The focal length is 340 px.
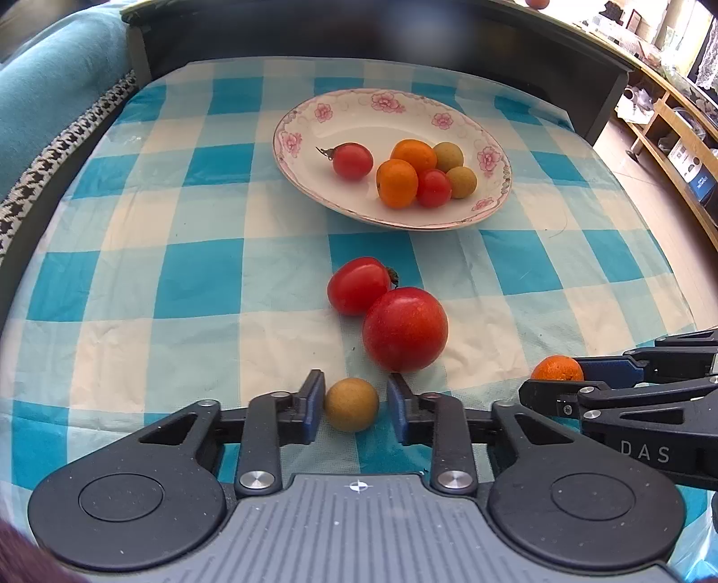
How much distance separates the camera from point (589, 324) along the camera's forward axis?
202mm

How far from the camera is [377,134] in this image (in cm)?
26.7

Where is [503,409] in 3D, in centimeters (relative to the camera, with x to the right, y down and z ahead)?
(4.5, 3.2, 9.2)

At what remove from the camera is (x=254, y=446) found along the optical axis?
74mm

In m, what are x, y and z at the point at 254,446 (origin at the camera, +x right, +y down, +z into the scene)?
(-0.025, 0.035, 0.074)

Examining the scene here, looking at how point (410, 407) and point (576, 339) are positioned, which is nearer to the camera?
point (410, 407)

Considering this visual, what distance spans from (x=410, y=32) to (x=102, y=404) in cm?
42.0

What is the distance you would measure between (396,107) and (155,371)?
28.9 cm

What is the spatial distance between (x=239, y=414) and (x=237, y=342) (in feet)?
0.270

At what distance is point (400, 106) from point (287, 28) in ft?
0.492

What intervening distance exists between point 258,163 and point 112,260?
0.137 metres

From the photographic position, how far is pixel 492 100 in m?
0.334

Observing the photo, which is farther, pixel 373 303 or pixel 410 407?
pixel 373 303

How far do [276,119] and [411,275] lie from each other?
0.209m

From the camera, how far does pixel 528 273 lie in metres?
0.219

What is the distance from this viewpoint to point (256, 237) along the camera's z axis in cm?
21.0

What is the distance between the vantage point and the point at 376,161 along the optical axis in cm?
25.0

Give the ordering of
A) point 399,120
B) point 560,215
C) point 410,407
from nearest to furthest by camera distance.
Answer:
point 410,407
point 560,215
point 399,120

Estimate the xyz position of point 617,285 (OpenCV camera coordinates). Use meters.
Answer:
(0.217, -0.015, 0.219)

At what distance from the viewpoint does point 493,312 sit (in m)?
0.201

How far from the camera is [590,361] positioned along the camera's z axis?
15.4 centimetres

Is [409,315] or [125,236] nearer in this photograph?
[409,315]

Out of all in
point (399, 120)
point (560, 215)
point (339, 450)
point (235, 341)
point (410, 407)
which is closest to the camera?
point (410, 407)
